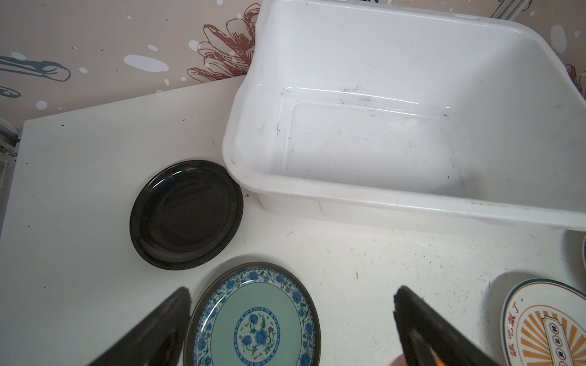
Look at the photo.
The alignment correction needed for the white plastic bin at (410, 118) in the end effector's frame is twenty-four centimetres right and zero centimetres up.
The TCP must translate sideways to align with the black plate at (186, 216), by fifteen centimetres left.
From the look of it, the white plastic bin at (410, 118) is forty-two centimetres from the camera.
